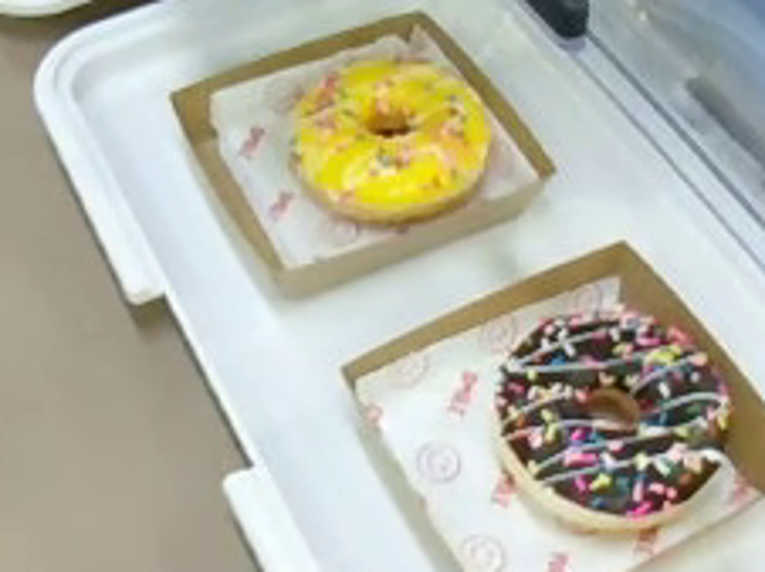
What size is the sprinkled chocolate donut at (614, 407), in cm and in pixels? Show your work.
Actual span ≈ 8.9 cm
Endpoints: (499, 419), (726, 419)
Apparent span = 726 - 499 = 227 px
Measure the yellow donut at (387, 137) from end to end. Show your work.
Actual span ≈ 9.1 cm
Endpoints: (292, 142), (489, 142)
Apparent span = 489 - 292 = 197 px
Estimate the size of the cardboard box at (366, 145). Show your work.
Actual span ≈ 14.3 cm
Endpoints: (221, 201), (499, 95)
Apparent span = sqrt((499 - 221)^2 + (201 - 95)^2) = 298 px
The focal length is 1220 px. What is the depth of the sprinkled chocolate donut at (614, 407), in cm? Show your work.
Distance from the camera = focal length * actual span / apparent span = 1220 * 8.9 / 227 = 47.8 cm
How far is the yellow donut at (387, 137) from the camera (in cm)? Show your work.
Distance from the camera = focal length * actual span / apparent span = 1220 * 9.1 / 197 = 56.4 cm
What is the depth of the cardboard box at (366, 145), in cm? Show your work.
Distance from the camera = focal length * actual span / apparent span = 1220 * 14.3 / 298 = 58.5 cm
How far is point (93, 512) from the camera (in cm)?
48.9
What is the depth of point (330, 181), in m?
0.550
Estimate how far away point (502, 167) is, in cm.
56.0
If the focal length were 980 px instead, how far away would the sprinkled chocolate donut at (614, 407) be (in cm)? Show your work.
Distance from the camera = focal length * actual span / apparent span = 980 * 8.9 / 227 = 38.4 cm
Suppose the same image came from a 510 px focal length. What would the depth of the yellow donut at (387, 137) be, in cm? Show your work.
Distance from the camera = focal length * actual span / apparent span = 510 * 9.1 / 197 = 23.6 cm
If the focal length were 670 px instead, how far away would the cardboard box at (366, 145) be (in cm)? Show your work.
Distance from the camera = focal length * actual span / apparent span = 670 * 14.3 / 298 = 32.2 cm
